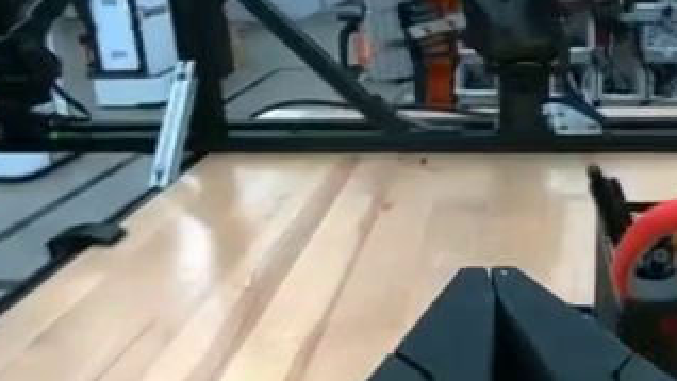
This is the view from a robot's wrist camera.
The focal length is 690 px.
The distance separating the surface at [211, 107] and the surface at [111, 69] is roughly 359 centimeters.
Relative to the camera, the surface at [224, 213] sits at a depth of 63 centimeters.
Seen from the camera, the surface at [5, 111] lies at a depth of 86 centimeters.
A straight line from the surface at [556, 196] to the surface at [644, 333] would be 36 centimeters long.
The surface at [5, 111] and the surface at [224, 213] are 38 centimeters apart.
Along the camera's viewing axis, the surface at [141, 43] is 404 centimeters out.
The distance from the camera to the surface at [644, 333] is 25 centimeters.
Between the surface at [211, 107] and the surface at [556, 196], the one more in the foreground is the surface at [556, 196].
